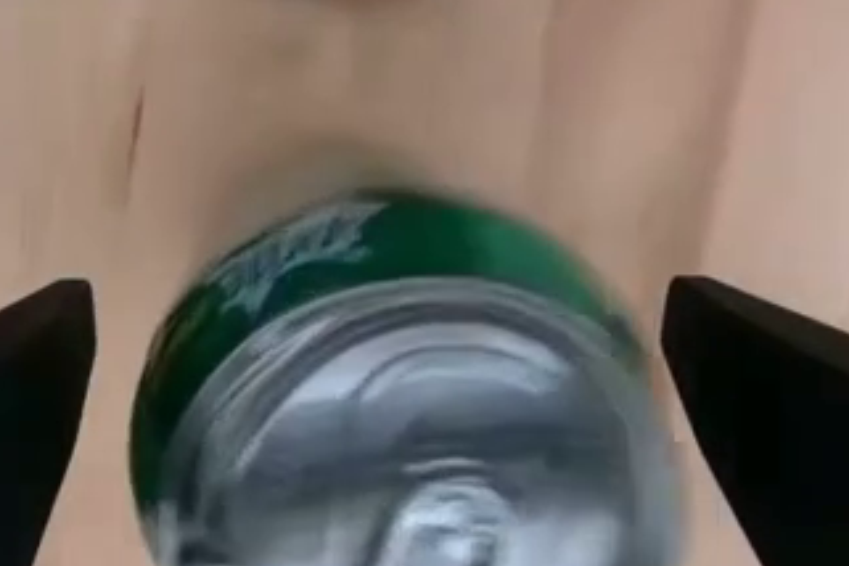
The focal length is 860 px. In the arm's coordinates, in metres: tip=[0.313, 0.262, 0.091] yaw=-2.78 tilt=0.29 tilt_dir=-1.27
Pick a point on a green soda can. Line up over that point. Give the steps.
Green soda can: at (392, 408)
Where the gripper would land: (391, 309)
Gap right in the image ≈ -0.003 m
Gap up in the image ≈ -0.004 m
Image right, in the arm's axes = (cos(yaw), sin(yaw)) = (cos(-2.78), sin(-2.78)) = (-0.935, -0.354)
Image up, in the arm's axes = (-sin(yaw), cos(yaw)) = (0.354, -0.935)
Move = gap right × image right + gap up × image up = -0.003 × (-0.935, -0.354) + (-0.004) × (0.354, -0.935) = (0.001, 0.005) m
New position = tip + move = (0.313, 0.262) + (0.001, 0.005) = (0.314, 0.267) m
Distance to move = √(0.001² + 0.005²) = 0.005 m
Already lined up (within 0.02 m)? 0.005 < 0.02, so yes
